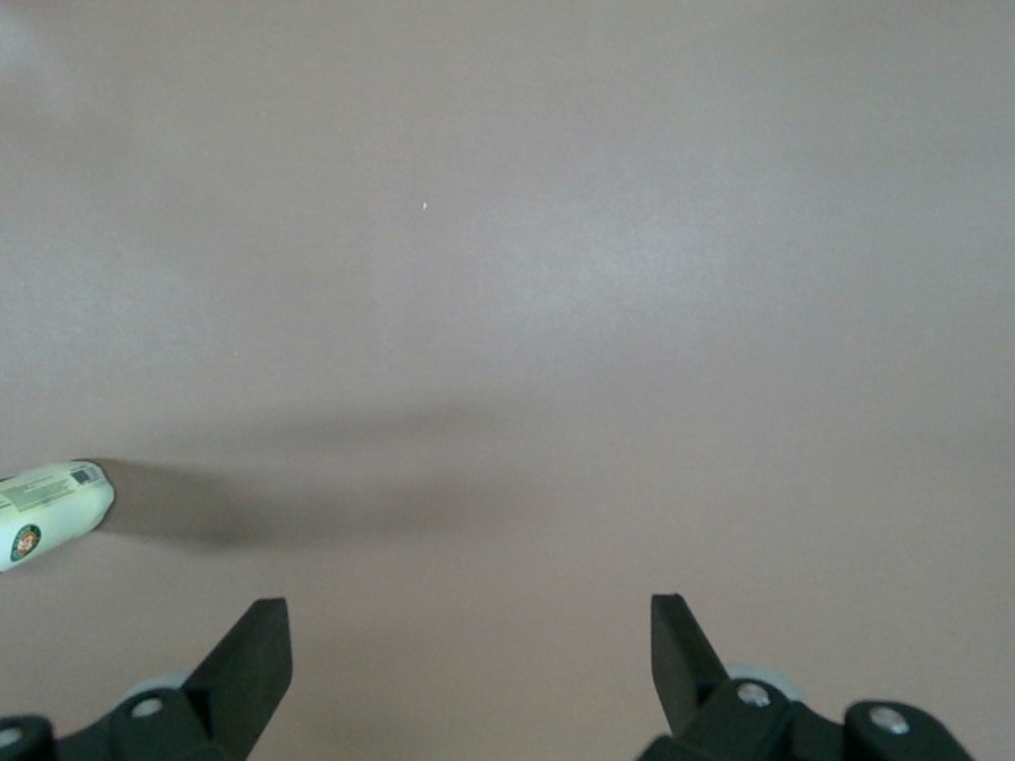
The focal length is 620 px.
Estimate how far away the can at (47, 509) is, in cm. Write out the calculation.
True span ≈ 6.9 cm
Endpoints: (29, 471), (63, 542)
Span in pixels = √((63 − 29)² + (542 − 471)²) = 79 px
Depth = focal length × true span ÷ span in pixels = 620 × 6.9 ÷ 79 = 54.2 cm
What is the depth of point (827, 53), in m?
0.557
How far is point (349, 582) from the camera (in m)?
0.607
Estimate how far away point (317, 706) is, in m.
0.621
